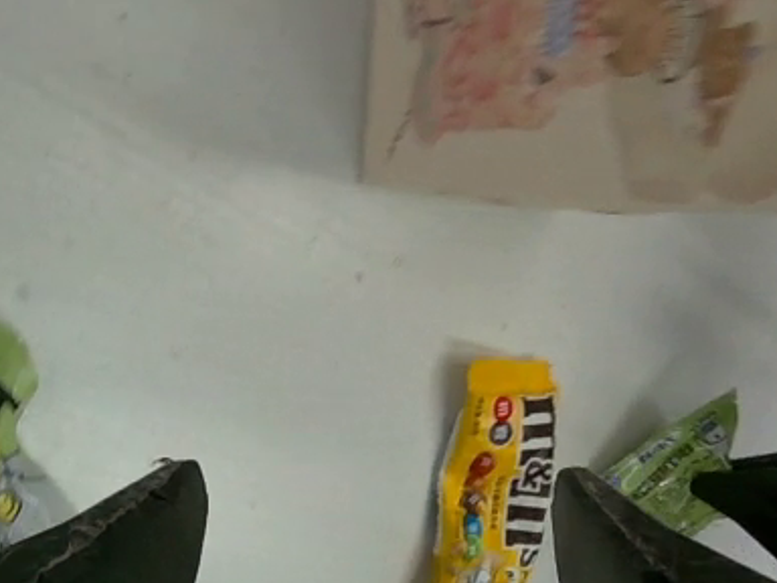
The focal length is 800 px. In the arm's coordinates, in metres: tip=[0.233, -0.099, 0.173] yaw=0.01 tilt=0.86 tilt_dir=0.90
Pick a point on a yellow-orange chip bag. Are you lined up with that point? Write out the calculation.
Yellow-orange chip bag: pixel (496, 474)
Where the gripper would land if it went straight down: (123, 348)
Offset right in the picture ~ 0.154 m
Offset up in the picture ~ -0.074 m
Picture right, in the arm's axes = (cos(yaw), sin(yaw)) = (cos(0.01), sin(0.01)) = (1.000, 0.010)
Picture up, in the arm's axes = (-sin(yaw), cos(yaw)) = (-0.010, 1.000)
Move = offset right * picture right + offset up * picture up = 0.154 * (1.000, 0.010) + (-0.074) * (-0.010, 1.000) = (0.155, -0.072) m
Target = tip + move = (0.233, -0.099) + (0.155, -0.072) = (0.388, -0.171) m
Distance to move = sqrt(0.155**2 + (-0.072)**2) = 0.171 m
Lined up (within 0.02 m)? 0.171 >= 0.02, so no
